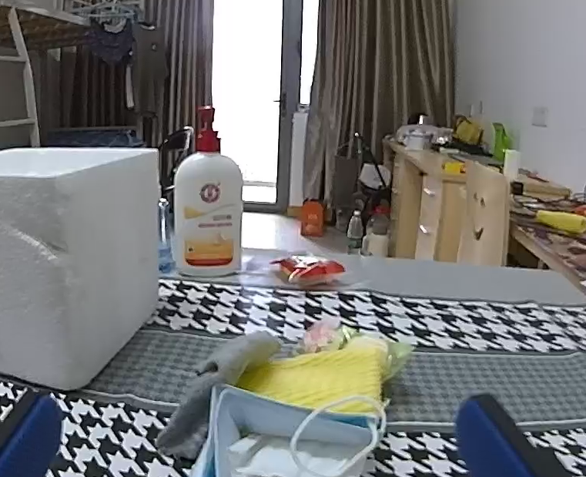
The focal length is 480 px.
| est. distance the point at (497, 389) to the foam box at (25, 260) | 37.0 centimeters |
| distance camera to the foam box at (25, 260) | 28.0 centimeters |
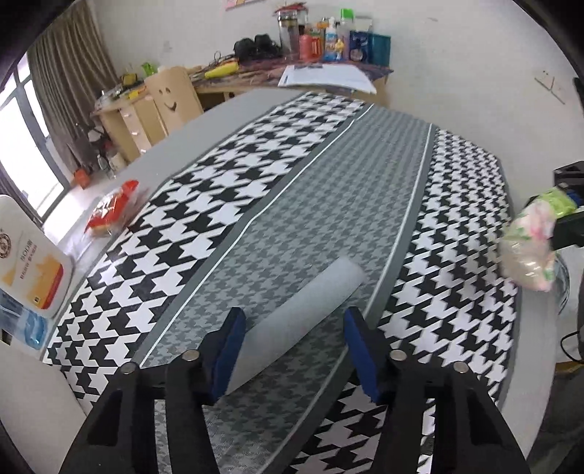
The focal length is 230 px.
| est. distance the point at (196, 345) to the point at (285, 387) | 6.0 centimeters |
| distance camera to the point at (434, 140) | 24.3 centimeters |
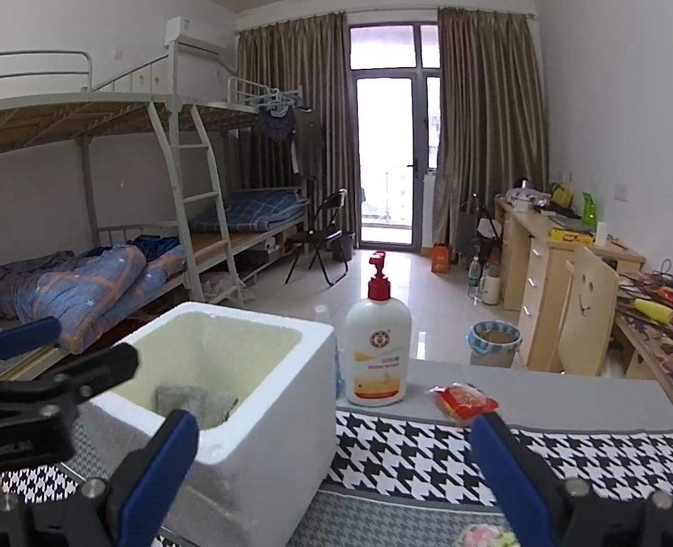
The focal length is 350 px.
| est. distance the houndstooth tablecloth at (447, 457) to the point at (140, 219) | 307.2 centimeters |
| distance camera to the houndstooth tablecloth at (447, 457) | 33.5 centimeters |
